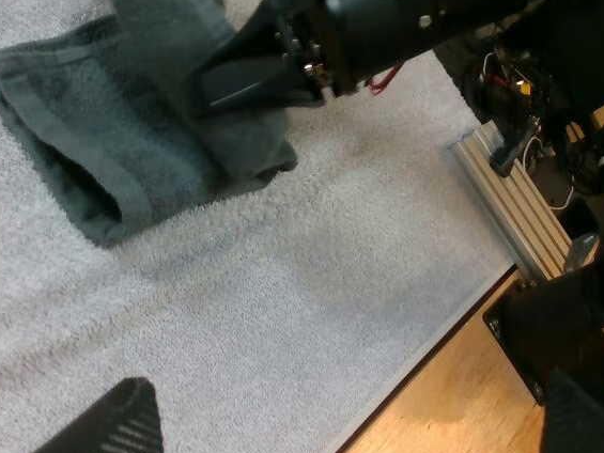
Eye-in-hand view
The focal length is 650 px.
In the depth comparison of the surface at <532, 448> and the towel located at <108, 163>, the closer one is the towel located at <108, 163>.
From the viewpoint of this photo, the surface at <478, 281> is twenty-two inches away.
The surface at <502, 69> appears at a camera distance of forty-seven inches.
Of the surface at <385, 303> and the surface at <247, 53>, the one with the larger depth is the surface at <385, 303>.
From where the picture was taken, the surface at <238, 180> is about seventeen inches away.
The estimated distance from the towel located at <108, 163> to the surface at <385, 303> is nine inches.
